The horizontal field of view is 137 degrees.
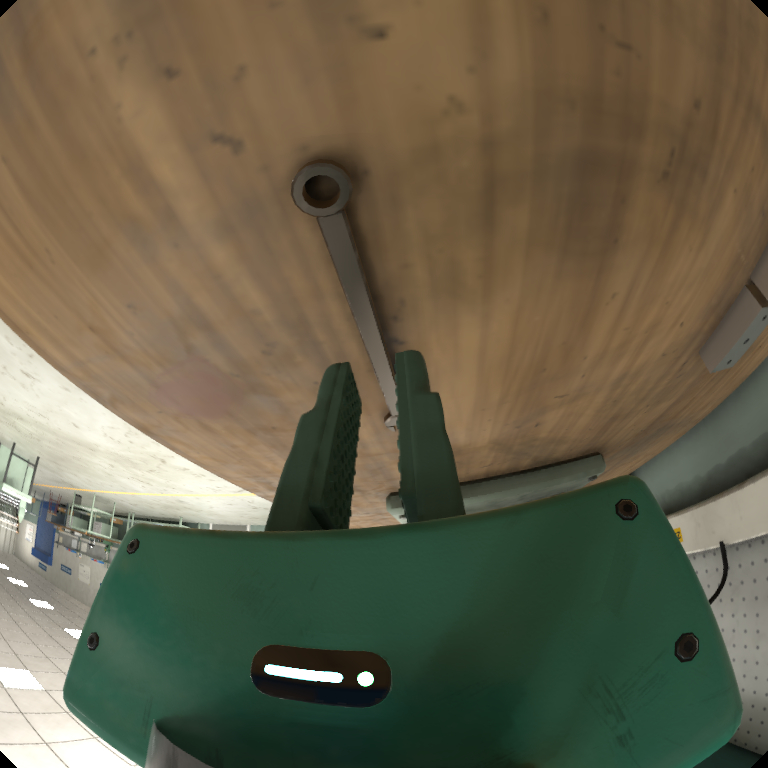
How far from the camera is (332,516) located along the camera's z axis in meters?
0.074

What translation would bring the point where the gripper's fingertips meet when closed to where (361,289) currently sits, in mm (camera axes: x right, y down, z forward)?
(-6, -26, -29)

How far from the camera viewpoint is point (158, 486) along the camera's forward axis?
3.455 m

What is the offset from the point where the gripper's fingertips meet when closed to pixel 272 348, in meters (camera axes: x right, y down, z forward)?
(-0.052, -0.007, 0.003)

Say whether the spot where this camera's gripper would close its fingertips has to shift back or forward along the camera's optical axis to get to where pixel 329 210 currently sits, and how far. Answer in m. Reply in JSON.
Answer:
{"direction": "back", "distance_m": 0.058}

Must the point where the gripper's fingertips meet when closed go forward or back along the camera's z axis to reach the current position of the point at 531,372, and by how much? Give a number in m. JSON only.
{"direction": "forward", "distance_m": 0.038}

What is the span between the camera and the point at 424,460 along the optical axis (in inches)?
2.89

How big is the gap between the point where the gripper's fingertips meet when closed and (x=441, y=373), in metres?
0.047

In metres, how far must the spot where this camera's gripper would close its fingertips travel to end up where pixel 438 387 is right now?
0.057

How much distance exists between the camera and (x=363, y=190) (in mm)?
88

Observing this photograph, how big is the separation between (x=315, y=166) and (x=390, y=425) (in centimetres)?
16.7

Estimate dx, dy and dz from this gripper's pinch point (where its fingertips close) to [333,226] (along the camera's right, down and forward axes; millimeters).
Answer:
(-14, -40, -52)

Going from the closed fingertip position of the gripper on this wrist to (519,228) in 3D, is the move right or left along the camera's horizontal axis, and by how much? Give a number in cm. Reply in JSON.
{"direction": "right", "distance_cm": 5.2}

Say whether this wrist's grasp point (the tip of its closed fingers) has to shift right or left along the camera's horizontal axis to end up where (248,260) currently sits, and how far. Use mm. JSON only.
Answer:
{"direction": "left", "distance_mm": 48}

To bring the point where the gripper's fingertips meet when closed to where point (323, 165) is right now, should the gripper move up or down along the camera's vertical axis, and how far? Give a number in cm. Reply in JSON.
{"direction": "up", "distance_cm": 5.2}

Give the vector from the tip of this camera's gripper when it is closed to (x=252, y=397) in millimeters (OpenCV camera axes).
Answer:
(-78, 18, 38)

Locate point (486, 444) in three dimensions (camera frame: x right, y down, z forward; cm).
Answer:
(9.4, 5.5, 27.9)

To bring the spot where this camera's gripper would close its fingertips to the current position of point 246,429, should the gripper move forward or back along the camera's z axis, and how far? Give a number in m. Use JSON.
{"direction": "forward", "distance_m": 0.073}
